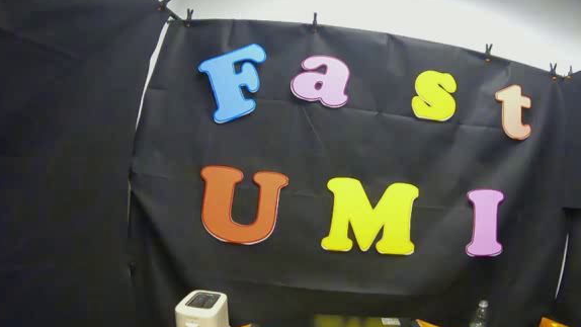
**Camera-to-point at (538, 310) range (centimeters)? Number only.**
86.5

**Which sits further from the lens, the point at (333, 198) or the point at (252, 3)?**
point at (252, 3)

**Quick one: depth of the point at (497, 95) (centimeters)? Number only.**
109.2

**What's the camera depth reading for the point at (174, 63) (centimeters)? Number only.**
118.9

**depth of the point at (221, 186)
Use centimeters. Number only.**
111.7

**What's the depth of the point at (253, 132) in this frame (centimeters)? Number only.**
116.3

